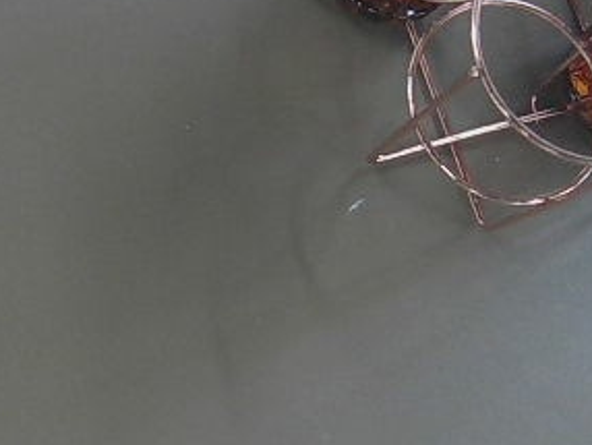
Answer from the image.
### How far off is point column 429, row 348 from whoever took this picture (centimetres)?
About 43.1 cm from the camera.

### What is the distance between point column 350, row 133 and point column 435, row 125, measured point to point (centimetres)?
The distance is about 4.2 cm.

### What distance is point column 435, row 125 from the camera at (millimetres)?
I'd estimate 457 mm.

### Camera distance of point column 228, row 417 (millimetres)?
I'd estimate 399 mm.

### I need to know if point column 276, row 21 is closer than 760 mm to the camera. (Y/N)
Y.

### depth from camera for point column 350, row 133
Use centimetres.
44.4 cm from the camera.

